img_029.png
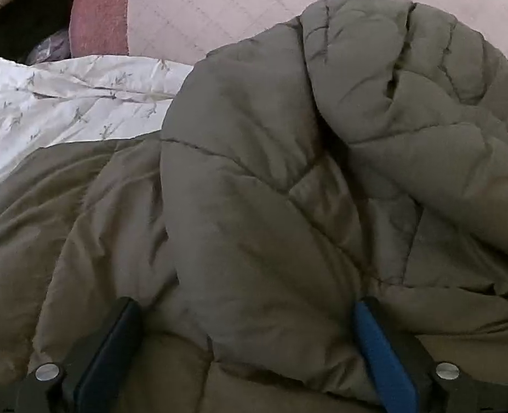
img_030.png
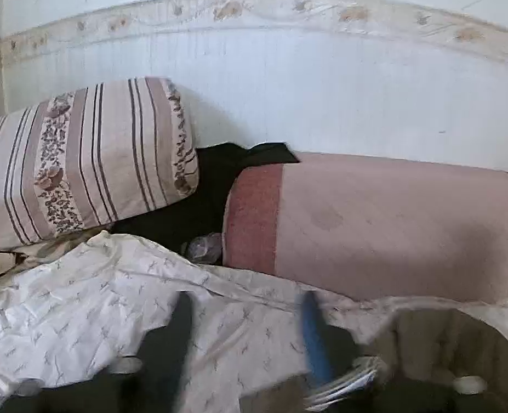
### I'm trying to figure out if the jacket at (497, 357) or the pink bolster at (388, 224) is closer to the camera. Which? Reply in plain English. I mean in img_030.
When the jacket at (497, 357) and the pink bolster at (388, 224) are compared by distance to the camera, the closer is the jacket.

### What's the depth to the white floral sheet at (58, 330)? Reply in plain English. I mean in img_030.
The camera is separated from the white floral sheet at (58, 330) by 46.8 centimetres.

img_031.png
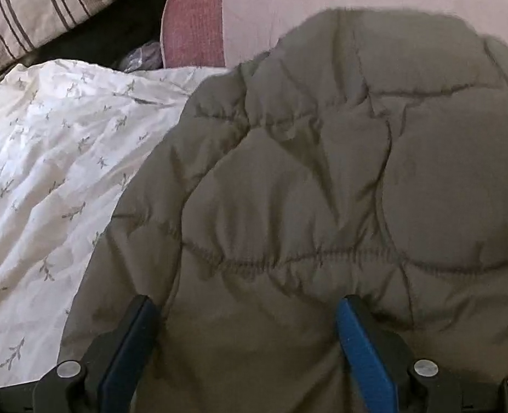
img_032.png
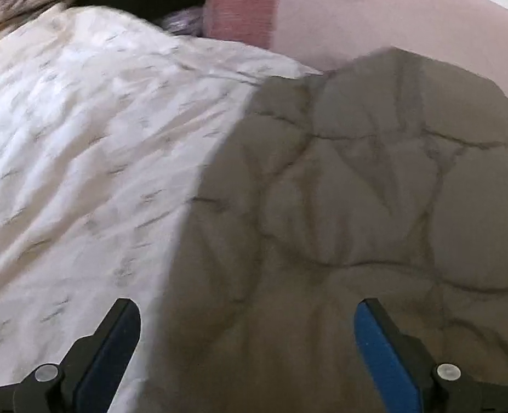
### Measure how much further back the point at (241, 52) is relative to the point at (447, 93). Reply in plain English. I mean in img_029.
With the point at (447, 93) set to zero depth, the point at (241, 52) sits at 3.7 centimetres.

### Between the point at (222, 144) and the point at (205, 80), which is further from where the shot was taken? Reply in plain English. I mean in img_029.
Between the point at (205, 80) and the point at (222, 144), the more distant from the lens is the point at (205, 80).

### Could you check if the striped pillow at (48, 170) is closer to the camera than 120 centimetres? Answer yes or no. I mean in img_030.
Yes.

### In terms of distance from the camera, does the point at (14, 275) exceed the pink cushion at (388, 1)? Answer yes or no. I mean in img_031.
No.

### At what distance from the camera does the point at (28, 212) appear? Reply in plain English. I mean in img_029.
The z-distance from the camera to the point at (28, 212) is 12.1 centimetres.

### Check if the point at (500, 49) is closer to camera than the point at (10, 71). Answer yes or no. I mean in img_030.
Yes.

